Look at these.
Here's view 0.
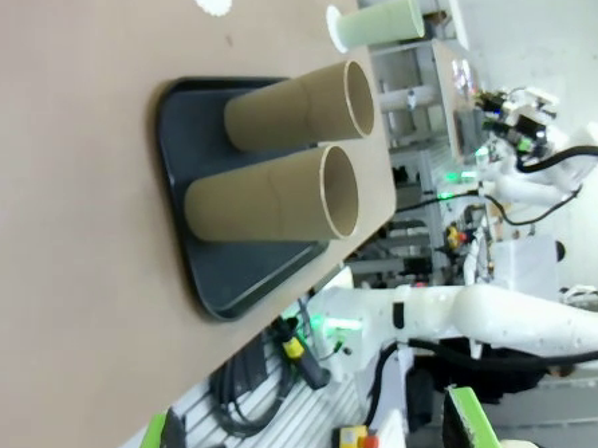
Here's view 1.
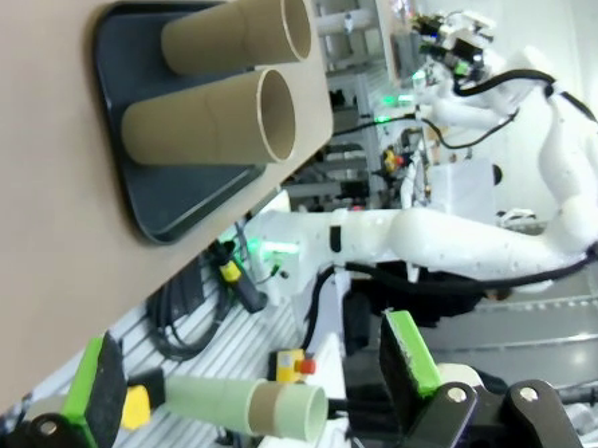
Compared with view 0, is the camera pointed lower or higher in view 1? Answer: lower
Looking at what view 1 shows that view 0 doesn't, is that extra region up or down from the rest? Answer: down
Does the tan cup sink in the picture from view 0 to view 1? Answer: no
